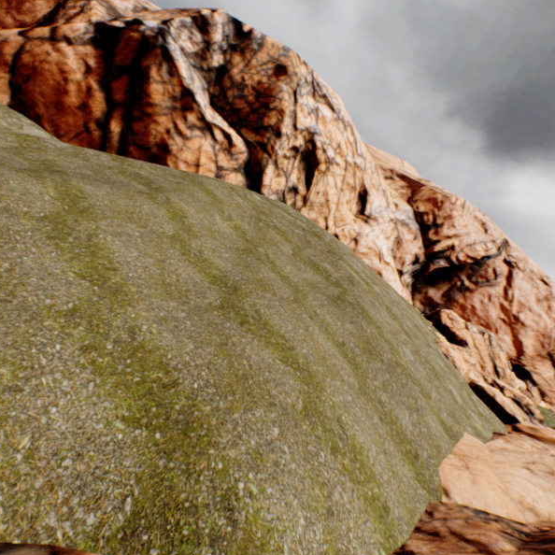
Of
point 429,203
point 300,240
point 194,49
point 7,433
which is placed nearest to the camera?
point 7,433

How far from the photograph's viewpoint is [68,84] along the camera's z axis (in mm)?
18571

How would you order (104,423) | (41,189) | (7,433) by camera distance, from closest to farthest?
(7,433), (104,423), (41,189)

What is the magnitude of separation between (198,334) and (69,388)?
2327mm

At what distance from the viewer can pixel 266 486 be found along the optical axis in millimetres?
3764

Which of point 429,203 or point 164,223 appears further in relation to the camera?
point 429,203

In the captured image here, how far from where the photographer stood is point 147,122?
61.0 feet

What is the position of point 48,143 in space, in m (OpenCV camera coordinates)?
(-8.99, -5.28, 11.97)

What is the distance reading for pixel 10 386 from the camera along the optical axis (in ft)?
11.4

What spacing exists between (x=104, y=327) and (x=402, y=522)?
6.23 metres

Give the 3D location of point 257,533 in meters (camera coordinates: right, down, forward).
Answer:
(-0.21, 2.77, 3.26)

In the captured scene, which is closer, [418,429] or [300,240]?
[418,429]

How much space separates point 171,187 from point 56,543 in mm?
11990

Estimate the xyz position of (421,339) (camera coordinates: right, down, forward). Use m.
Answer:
(7.34, 3.14, 14.97)

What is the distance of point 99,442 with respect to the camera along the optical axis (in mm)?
3540

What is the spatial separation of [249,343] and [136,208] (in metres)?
5.84

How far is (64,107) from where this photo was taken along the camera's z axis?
736 inches

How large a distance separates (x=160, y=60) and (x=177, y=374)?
2055 cm

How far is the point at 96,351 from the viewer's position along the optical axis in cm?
450

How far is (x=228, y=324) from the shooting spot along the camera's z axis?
6.62m

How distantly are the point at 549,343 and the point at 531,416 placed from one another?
26.3 metres

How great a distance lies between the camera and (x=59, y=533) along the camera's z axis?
2.84 metres

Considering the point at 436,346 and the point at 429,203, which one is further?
the point at 429,203
